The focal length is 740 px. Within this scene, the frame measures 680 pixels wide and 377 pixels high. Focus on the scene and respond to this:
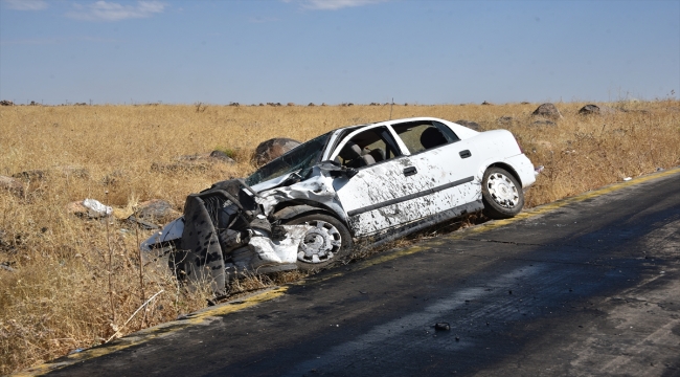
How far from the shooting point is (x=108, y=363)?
5.11m

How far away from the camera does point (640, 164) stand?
15.2 metres

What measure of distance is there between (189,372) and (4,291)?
144 inches

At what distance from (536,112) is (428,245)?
2209 centimetres

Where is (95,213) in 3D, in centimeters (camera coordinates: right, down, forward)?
(-377, 38, 1141)

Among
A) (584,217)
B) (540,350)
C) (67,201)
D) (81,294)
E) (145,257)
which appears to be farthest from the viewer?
(67,201)

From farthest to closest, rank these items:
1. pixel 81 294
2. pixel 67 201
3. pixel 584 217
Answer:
pixel 67 201, pixel 584 217, pixel 81 294

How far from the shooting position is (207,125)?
26188 millimetres

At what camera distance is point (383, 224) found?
8.33 metres

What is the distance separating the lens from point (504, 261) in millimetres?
7605

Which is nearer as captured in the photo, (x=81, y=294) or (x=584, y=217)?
(x=81, y=294)

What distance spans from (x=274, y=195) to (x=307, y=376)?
327cm

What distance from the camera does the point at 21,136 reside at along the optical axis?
19.6 meters

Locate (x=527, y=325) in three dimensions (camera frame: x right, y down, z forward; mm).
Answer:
(1385, 1007, 5453)

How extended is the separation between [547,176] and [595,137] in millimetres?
6926

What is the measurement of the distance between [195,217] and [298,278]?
1216 millimetres

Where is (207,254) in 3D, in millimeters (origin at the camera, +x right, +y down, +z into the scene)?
(-1267, 636, 7078)

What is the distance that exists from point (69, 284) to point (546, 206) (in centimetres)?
705

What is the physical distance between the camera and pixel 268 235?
7371mm

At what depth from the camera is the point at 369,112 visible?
42375mm

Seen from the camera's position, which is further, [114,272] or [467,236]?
[467,236]

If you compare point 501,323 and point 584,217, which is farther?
point 584,217

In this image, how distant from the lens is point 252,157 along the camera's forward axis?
55.8ft
